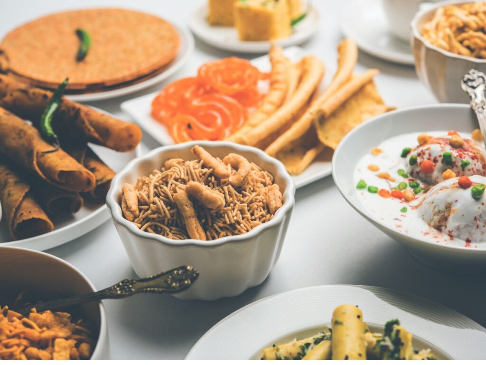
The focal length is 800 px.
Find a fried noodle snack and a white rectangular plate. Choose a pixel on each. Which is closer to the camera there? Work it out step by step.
Fried noodle snack: at (201, 198), depth ≈ 52.2 cm
White rectangular plate: at (165, 139), depth ≈ 70.2 cm
Depths: 52.2 < 70.2
Closer to the camera: fried noodle snack
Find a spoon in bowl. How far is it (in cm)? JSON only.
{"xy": [127, 289], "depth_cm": 49.0}
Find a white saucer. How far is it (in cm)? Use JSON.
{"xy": [248, 46], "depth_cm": 84.9}
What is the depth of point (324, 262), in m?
0.588
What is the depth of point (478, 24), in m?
0.697
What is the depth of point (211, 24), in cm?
91.3
